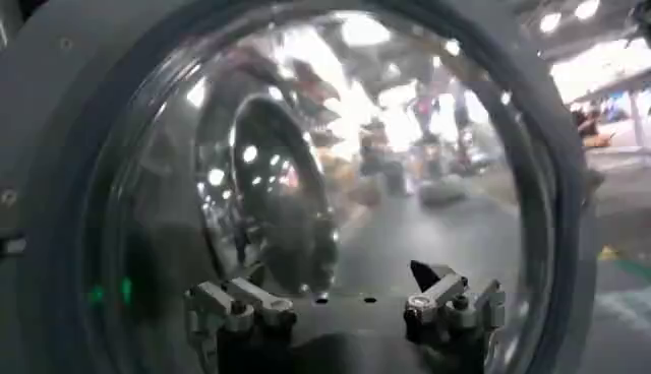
depth from camera for pixel 615,302
Give it in mm.
1075 millimetres
